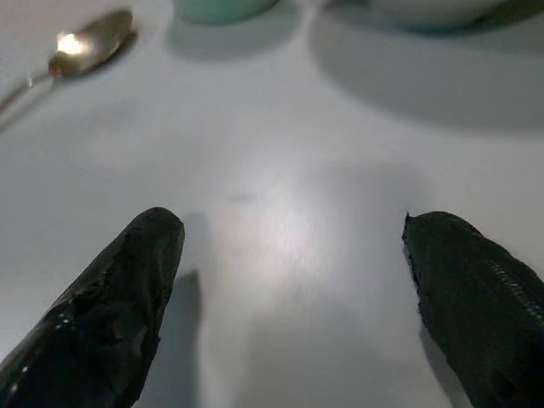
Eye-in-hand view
Quick check: how far is the surface at [251, 174] from the surface at [222, 228], in centimeters? -> about 2.5 cm
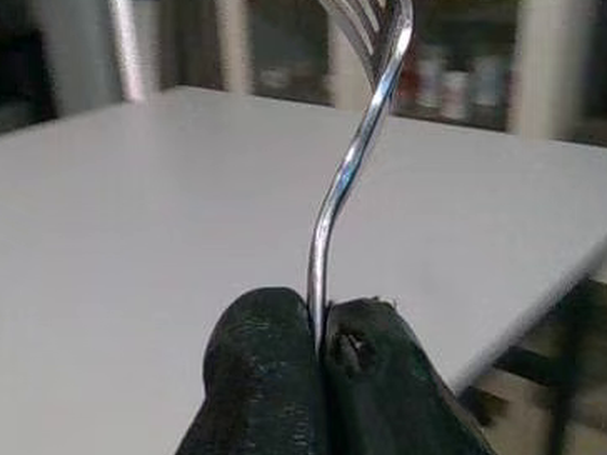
Quick check: how far is the surface at [539, 117] from the surface at [292, 372], in centimeters? -> about 102.3 cm
